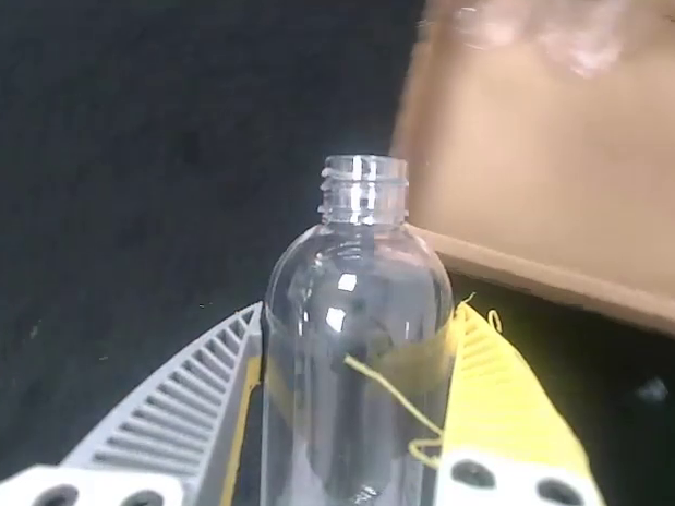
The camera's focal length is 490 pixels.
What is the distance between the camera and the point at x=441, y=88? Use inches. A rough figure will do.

10

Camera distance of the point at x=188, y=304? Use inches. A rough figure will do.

9

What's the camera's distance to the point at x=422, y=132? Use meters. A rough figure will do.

0.24

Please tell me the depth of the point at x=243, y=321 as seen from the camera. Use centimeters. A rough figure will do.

12

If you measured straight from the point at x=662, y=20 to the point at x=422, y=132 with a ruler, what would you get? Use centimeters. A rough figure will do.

13

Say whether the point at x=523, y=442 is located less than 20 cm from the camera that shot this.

Yes

